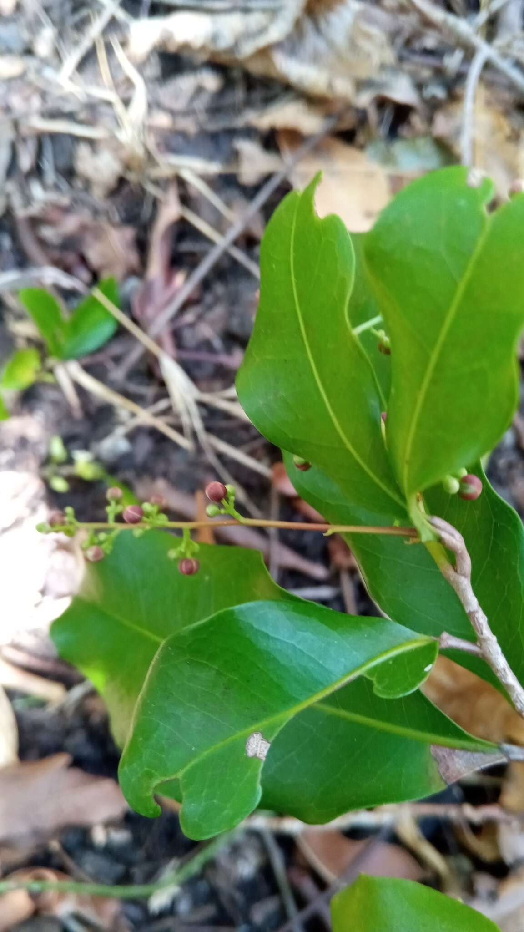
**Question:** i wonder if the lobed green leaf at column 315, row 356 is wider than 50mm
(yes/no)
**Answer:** No.

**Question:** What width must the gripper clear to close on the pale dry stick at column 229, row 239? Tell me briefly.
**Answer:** 4mm, roughly.

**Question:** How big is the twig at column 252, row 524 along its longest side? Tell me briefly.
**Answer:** I make the twig at column 252, row 524 about 66mm.

